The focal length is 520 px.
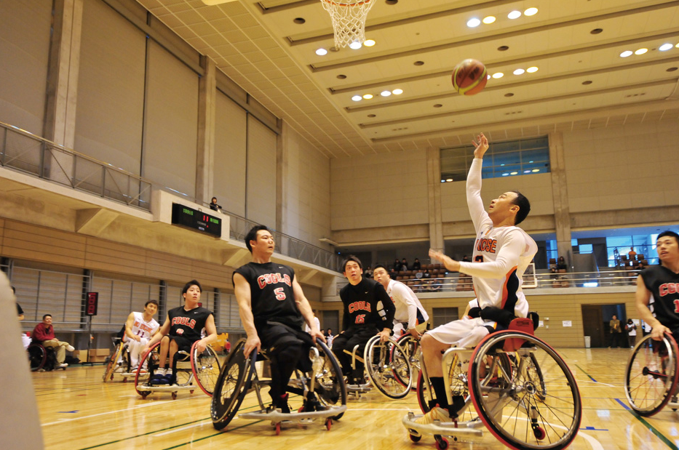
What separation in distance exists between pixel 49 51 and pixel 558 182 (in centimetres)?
1883

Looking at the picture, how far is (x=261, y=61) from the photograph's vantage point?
1603cm

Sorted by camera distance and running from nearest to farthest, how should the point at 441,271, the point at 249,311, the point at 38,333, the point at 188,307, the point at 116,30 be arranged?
the point at 249,311
the point at 188,307
the point at 38,333
the point at 116,30
the point at 441,271

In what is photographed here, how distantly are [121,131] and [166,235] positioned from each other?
2915 mm

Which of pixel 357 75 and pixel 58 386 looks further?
pixel 357 75

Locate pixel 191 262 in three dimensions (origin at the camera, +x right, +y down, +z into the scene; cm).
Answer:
(-432, 111, 1519)

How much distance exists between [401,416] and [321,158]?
2063cm

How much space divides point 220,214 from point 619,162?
16.4 meters

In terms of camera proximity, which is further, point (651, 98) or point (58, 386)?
point (651, 98)

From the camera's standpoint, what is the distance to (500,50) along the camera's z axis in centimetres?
1548

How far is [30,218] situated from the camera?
406 inches

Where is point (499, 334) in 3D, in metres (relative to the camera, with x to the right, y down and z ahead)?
(0.82, 0.56, 2.66)

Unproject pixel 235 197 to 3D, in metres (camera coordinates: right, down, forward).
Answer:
(-3.50, -0.93, 17.47)

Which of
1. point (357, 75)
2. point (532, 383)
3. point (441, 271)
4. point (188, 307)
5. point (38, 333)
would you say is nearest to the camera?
point (532, 383)

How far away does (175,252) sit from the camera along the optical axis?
14.3 meters

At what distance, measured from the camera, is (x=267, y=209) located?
19.4m

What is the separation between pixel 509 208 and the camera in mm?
3188

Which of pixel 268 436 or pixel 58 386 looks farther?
pixel 58 386

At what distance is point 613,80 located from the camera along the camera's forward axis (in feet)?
57.6

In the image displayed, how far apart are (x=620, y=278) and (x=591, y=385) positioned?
14315 mm

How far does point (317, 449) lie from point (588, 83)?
18.2 meters

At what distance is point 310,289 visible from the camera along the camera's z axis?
2183 cm

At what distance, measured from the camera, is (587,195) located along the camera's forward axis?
70.3 feet
